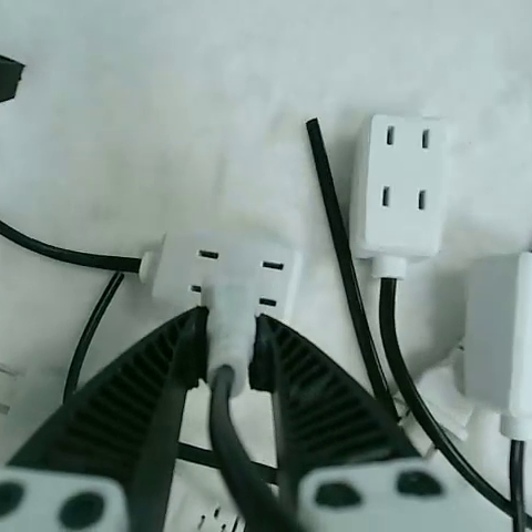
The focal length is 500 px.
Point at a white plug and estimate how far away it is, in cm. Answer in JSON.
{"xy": [522, 294], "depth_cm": 15.2}
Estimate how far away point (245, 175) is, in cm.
20.1
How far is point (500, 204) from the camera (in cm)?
18.9
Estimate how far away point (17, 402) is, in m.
0.184
